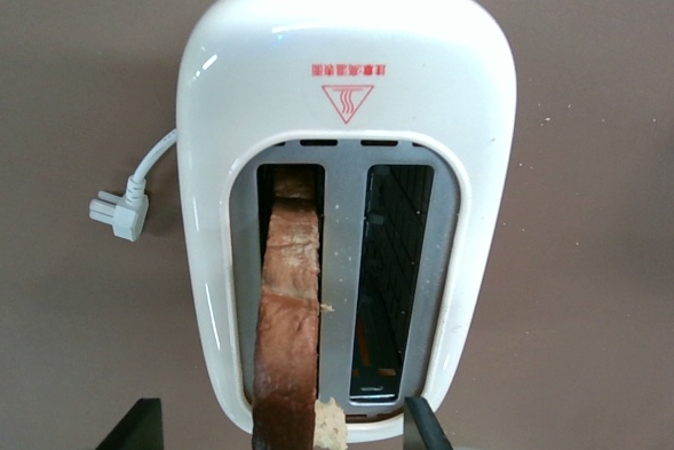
Based on this photo, does the white toaster appear left of the end effector?
Answer: no
Is the toast slice within reach for the gripper fingertips if they can only go 20 mm in a straight line?
Answer: no
To narrow the gap to the white toaster, which vertical direction should the gripper move in the picture?
Answer: up
